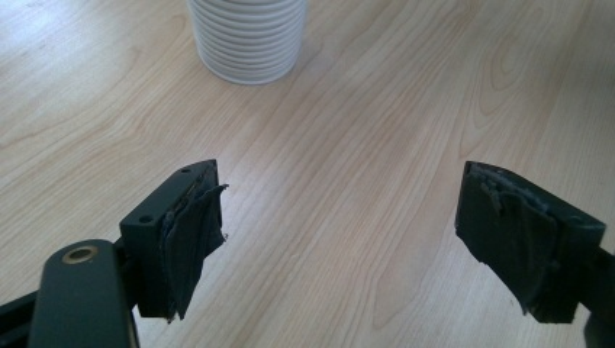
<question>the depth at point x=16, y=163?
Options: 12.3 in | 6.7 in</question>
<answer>6.7 in</answer>
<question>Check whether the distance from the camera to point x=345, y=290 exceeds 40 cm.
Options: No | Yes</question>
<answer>No</answer>
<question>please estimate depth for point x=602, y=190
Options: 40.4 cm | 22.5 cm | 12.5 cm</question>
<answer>22.5 cm</answer>
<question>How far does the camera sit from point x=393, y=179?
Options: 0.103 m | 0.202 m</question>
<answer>0.202 m</answer>
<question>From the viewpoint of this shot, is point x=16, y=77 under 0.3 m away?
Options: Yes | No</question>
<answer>Yes</answer>
